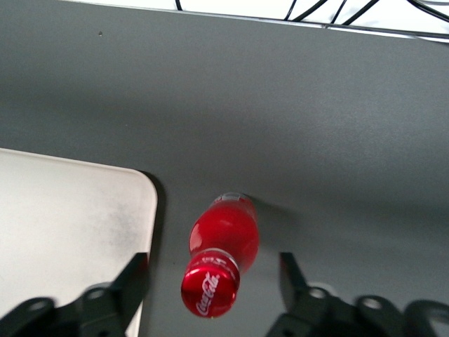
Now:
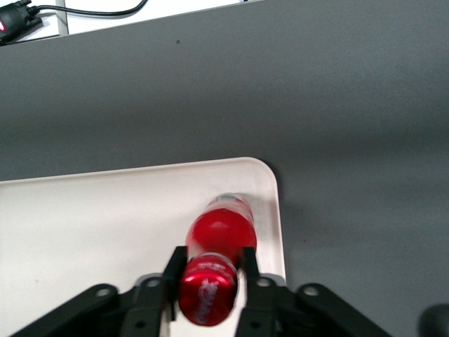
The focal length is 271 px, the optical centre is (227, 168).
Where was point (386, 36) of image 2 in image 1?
[305, 85]
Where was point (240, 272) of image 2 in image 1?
moved
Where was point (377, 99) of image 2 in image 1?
[279, 145]
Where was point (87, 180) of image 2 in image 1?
out of view
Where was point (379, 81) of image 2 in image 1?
[287, 128]
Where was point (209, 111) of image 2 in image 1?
[113, 114]
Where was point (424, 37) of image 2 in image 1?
[340, 96]
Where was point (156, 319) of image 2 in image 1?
on the gripper
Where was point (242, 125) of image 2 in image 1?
[142, 136]
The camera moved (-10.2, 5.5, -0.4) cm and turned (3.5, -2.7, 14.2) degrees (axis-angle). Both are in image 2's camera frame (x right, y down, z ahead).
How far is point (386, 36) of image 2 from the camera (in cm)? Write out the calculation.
Match in image 1: (305, 85)
Lens distortion: small
Corrected for the turn = (305, 85) rotated by (-3.5, 2.7, -14.2) degrees = (297, 84)
Disparity in x = 297 - 386 = -89 px
Pixels from centre = 297 - 227 = 70 px
Depth = (focal length × move right - pixels from centre × move ahead) / disparity = (271 × (-10.2) - 70 × (-0.4)) / (-89) = (-2764.2 - (-28)) / (-89) = -2736.2 / (-89) = 30.7 cm
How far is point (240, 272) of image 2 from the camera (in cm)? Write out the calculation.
Match in image 1: it moved, so can't triangulate
Depth ≈ 14.4 cm
